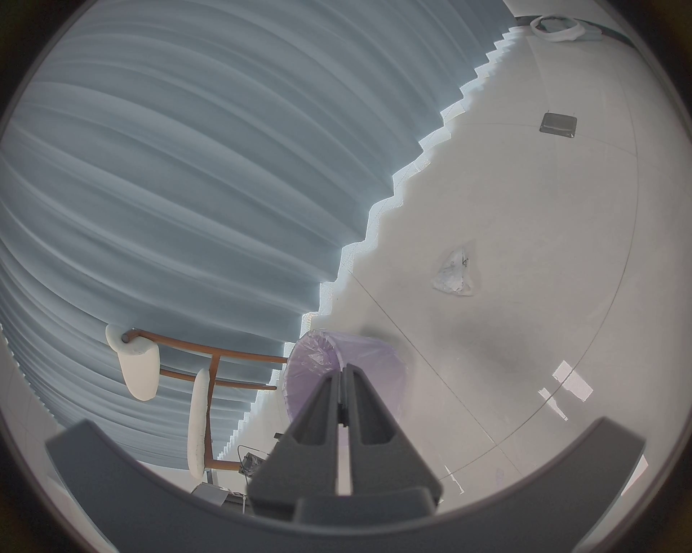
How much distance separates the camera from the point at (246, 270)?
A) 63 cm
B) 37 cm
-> A
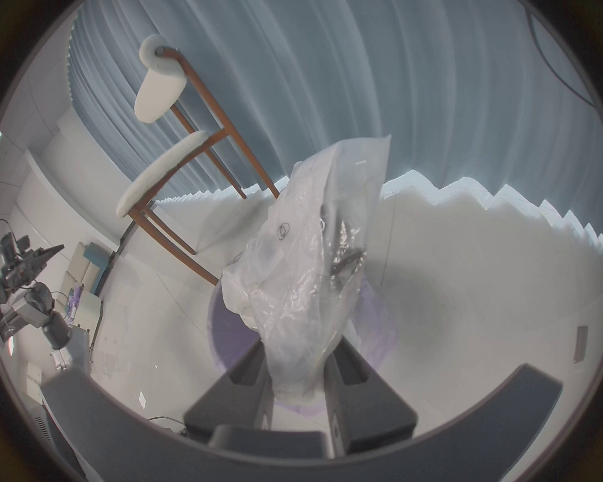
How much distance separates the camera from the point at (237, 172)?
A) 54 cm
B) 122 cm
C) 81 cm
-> C
